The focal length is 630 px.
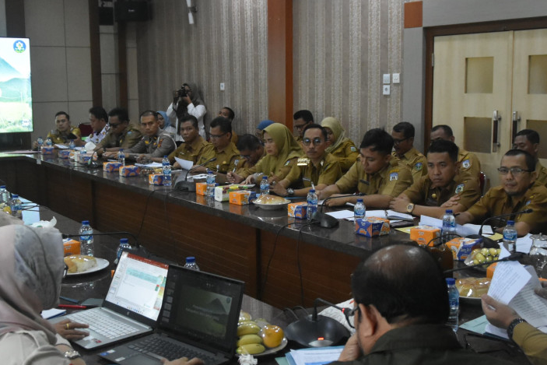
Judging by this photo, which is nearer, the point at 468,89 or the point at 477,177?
the point at 477,177

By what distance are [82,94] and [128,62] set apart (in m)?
0.86

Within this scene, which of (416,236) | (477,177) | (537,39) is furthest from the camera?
(537,39)

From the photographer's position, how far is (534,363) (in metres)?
1.59

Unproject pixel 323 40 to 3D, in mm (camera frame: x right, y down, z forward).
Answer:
(517, -1472, 6523)

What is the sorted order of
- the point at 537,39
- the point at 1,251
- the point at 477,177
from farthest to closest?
the point at 537,39 → the point at 477,177 → the point at 1,251

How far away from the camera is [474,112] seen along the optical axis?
5280 millimetres

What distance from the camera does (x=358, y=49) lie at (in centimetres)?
613

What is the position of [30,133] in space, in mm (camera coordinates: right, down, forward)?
(-3420, -694, 9074)

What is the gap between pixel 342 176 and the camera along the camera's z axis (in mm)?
4758

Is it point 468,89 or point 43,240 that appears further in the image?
point 468,89

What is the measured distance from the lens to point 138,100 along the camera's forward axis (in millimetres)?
9816

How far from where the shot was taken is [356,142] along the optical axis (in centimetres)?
627

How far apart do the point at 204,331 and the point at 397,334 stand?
0.77 m

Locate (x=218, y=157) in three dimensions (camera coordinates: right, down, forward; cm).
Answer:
(-50, -23, 583)

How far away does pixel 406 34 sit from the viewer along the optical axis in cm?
564

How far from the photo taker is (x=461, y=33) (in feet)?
17.3

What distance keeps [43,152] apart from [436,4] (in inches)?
173

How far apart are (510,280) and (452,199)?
181 centimetres

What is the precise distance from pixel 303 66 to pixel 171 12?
2.92 m

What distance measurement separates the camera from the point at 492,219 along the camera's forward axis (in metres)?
3.25

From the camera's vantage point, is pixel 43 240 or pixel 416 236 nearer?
pixel 43 240

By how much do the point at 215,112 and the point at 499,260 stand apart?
20.3 ft
